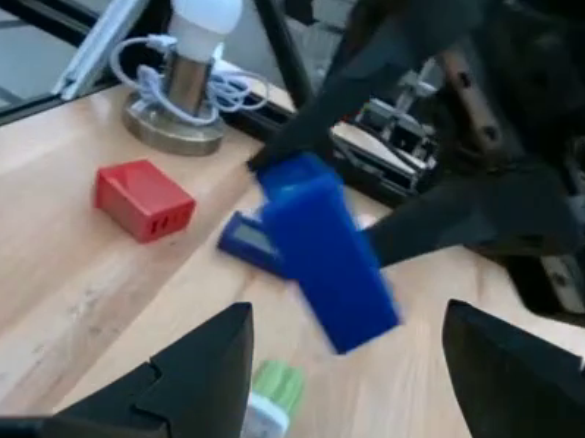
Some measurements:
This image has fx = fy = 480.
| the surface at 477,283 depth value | 46 cm |
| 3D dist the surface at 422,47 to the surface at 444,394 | 26 cm |
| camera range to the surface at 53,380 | 23 cm |
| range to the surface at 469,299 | 43 cm |
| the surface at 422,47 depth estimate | 13 cm |
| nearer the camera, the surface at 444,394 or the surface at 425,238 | The surface at 425,238 |
